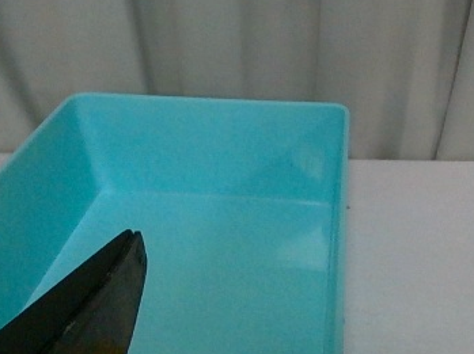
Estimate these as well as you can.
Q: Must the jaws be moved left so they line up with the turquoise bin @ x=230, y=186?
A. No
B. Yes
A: B. Yes
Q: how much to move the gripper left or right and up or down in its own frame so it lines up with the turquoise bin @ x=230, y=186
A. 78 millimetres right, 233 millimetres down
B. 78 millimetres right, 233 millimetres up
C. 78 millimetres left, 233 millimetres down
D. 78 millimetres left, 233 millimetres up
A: C. 78 millimetres left, 233 millimetres down
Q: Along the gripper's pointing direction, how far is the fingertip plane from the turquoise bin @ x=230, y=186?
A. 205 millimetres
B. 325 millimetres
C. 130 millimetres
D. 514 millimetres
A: B. 325 millimetres
